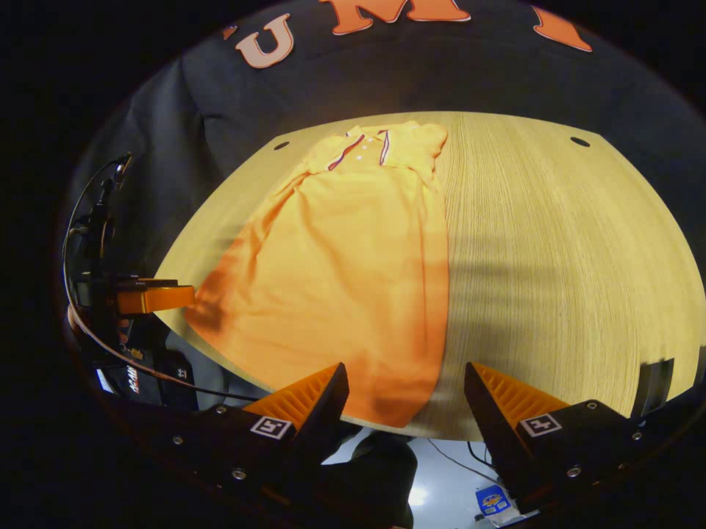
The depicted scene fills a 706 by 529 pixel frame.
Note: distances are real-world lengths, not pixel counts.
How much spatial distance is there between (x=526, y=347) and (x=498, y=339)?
27 millimetres

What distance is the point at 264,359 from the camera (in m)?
0.208

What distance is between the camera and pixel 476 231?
22.5 centimetres

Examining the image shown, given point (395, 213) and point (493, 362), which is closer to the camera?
point (493, 362)

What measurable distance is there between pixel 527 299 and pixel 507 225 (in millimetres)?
102

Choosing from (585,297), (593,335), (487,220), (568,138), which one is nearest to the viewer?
(593,335)

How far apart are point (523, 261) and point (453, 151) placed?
26.7 centimetres

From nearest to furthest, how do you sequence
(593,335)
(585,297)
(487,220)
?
(593,335), (585,297), (487,220)

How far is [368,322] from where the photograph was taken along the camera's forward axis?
0.196 m

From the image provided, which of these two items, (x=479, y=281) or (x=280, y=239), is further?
(x=280, y=239)

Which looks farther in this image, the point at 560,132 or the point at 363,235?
the point at 560,132

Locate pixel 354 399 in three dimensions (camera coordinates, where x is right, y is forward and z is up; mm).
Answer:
(-5, 164, -124)

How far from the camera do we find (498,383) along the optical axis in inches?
3.75

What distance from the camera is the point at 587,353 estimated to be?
0.367 feet

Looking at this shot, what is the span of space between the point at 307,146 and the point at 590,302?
644mm

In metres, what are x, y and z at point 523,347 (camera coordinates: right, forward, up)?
(0.135, 0.144, -0.077)

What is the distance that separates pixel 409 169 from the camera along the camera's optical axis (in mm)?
310

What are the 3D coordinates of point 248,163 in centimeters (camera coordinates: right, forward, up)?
(-33.3, 61.1, 34.2)

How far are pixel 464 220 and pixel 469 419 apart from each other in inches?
8.89

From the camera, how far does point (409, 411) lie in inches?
5.74

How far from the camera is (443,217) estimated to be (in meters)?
0.241

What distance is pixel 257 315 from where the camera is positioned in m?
0.236

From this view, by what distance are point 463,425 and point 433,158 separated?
1.275ft
